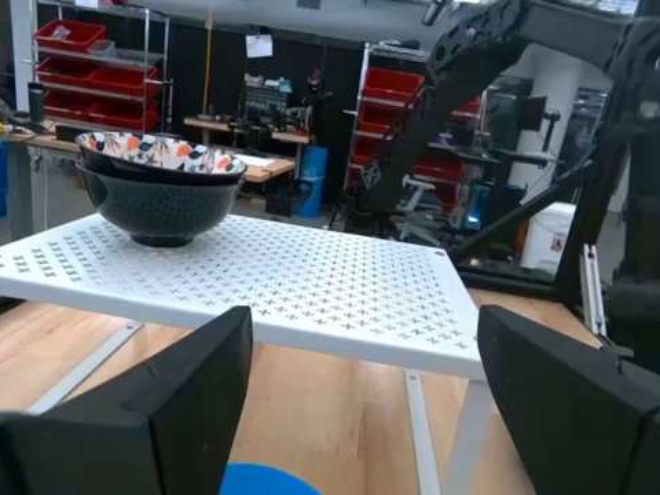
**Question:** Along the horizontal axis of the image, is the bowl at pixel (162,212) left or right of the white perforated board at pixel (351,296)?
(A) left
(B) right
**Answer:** A

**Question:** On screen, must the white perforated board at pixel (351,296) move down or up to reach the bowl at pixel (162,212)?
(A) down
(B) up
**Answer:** B

